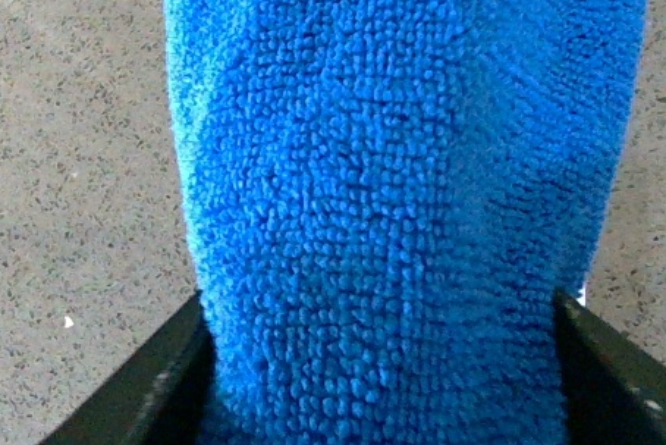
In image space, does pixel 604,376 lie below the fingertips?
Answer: Yes.
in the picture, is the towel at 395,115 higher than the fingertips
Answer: Yes.
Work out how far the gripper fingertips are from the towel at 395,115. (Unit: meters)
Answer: 0.040 m away.
